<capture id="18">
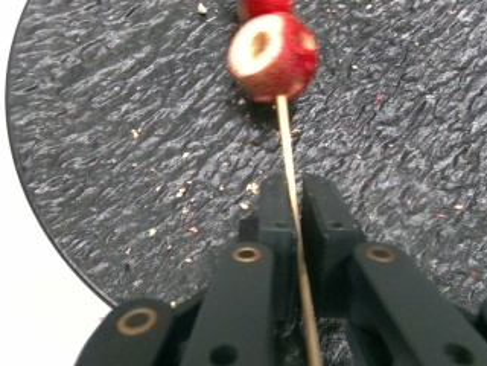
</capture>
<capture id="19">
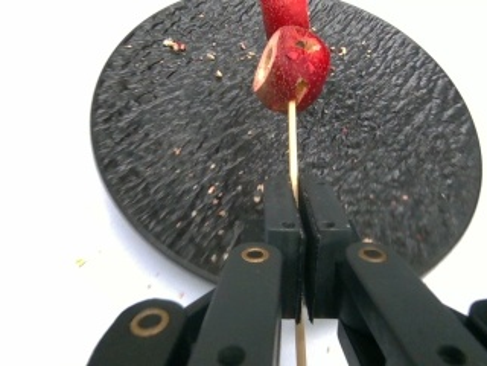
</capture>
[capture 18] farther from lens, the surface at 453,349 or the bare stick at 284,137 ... bare stick at 284,137
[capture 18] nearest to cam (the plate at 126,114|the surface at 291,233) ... surface at 291,233
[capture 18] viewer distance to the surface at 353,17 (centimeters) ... 14.0
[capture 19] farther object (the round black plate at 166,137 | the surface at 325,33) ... surface at 325,33
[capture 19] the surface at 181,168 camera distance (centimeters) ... 16.1
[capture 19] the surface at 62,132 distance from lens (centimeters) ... 18.2
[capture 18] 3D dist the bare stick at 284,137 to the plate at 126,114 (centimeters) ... 5.7
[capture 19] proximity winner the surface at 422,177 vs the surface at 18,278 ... surface at 18,278
